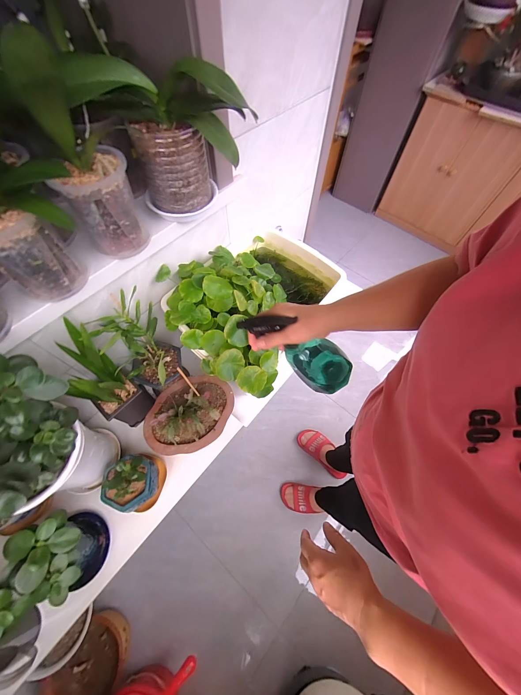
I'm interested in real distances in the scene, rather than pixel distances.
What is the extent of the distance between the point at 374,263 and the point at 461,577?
2.190 m

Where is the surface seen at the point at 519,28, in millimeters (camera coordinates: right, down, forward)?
(1149, -1417, 1149)

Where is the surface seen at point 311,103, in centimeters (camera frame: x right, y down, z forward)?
(17.2, -82.4, 87.3)

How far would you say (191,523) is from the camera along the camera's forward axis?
1046 millimetres

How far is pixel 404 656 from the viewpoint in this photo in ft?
0.826

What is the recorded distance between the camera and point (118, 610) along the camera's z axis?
2.952ft

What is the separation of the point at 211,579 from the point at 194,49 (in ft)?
4.927

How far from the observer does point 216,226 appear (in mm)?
801

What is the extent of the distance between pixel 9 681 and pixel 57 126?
0.997m

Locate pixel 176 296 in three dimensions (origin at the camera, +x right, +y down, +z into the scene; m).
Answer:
(-0.231, -0.141, 0.711)

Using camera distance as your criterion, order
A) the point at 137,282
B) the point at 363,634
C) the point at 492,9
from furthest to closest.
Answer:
the point at 492,9
the point at 137,282
the point at 363,634

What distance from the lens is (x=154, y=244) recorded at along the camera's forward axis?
0.623 m

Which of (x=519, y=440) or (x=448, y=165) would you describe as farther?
(x=448, y=165)

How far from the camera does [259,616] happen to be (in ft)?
3.039

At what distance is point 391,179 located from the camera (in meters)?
1.979

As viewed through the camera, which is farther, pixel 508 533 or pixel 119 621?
pixel 119 621

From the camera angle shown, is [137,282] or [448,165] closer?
[137,282]

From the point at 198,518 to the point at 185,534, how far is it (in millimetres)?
69

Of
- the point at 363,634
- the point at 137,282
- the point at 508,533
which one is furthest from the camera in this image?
the point at 137,282

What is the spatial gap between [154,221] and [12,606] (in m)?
0.826

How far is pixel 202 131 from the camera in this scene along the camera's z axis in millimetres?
487

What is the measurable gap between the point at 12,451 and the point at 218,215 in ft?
2.376

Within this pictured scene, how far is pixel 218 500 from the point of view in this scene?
108.8 cm
